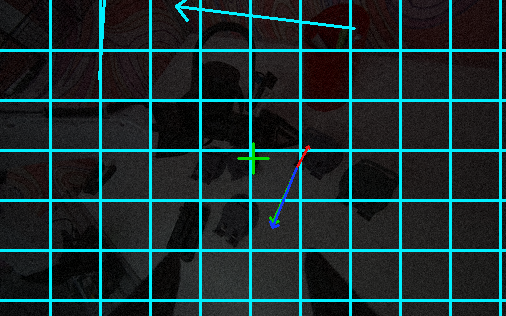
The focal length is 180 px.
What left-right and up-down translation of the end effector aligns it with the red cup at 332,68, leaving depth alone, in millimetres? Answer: Right: 157 mm; up: 80 mm.
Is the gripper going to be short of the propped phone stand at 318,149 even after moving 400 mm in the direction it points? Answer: No.
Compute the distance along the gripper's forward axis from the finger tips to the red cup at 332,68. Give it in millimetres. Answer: 291 mm.
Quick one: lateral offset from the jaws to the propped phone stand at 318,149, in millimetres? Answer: Right: 135 mm.
